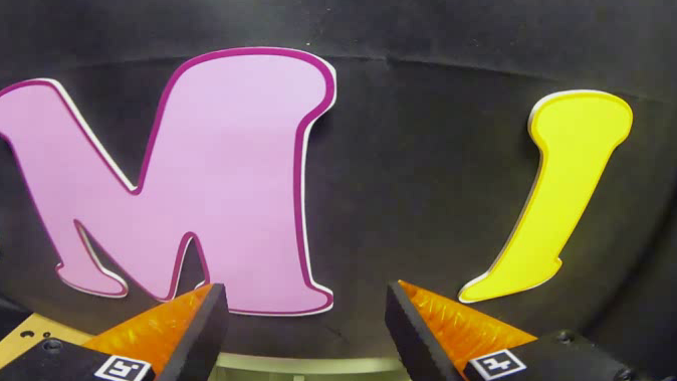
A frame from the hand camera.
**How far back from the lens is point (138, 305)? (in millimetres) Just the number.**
317

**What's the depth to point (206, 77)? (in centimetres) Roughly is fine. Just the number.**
19

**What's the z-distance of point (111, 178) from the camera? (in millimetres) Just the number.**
222

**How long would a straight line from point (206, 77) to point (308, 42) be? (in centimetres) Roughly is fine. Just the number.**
8

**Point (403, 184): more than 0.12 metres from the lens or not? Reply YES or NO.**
YES

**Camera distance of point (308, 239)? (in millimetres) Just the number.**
272

